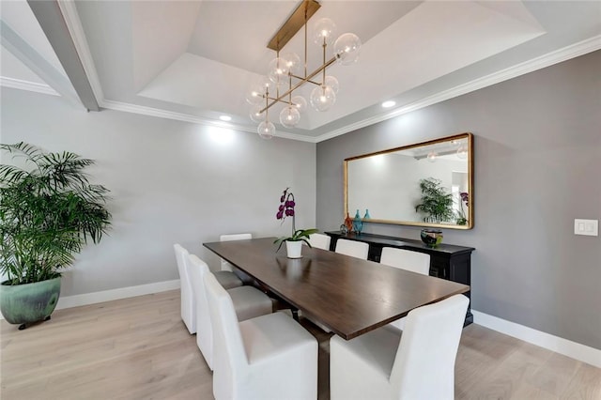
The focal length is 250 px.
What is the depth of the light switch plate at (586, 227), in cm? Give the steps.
Opposite edges: (573, 227), (598, 227)
Actual span ≈ 20.5 cm
Span in the image = 598 − 573 = 25 px
Depth = focal length × actual span / span in the image = 250 × 20.5 / 25 = 205.0 cm
